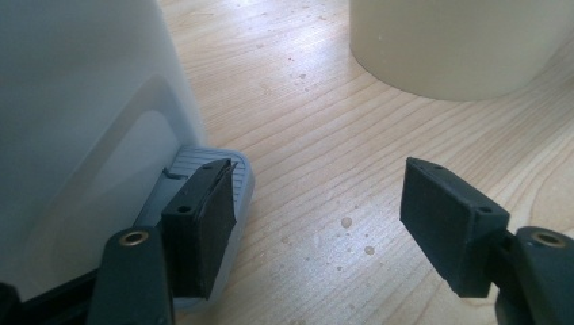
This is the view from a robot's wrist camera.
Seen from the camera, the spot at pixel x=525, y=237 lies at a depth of 6.1 centimeters.
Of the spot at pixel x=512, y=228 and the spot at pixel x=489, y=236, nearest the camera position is the spot at pixel x=489, y=236.
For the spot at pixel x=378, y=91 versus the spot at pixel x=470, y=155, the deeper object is the spot at pixel x=378, y=91.
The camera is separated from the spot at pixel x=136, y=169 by 11.3 centimeters.
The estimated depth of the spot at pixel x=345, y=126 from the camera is 18.1 centimeters.
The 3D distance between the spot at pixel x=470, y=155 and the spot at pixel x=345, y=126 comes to 7.1 centimeters.
